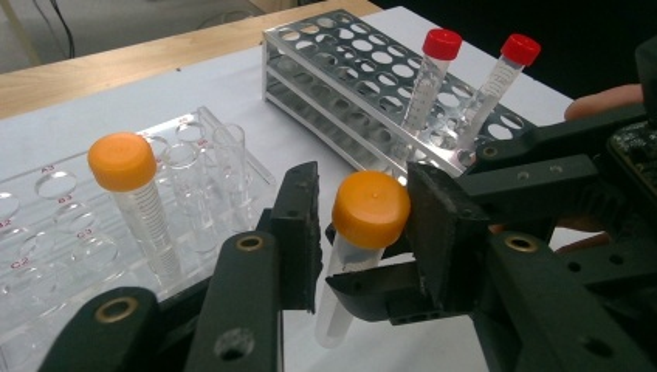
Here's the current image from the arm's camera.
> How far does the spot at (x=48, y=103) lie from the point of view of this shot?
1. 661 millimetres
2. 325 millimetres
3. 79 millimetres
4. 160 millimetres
2
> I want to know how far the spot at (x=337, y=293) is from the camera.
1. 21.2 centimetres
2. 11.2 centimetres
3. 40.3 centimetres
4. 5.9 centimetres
2
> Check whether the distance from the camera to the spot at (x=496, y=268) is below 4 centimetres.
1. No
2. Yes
1
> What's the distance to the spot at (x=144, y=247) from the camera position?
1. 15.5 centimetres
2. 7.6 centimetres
1
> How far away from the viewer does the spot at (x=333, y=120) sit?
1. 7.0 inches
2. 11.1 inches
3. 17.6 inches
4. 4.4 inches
2
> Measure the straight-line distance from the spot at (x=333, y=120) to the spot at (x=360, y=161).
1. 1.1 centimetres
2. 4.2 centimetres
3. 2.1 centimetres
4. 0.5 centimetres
2
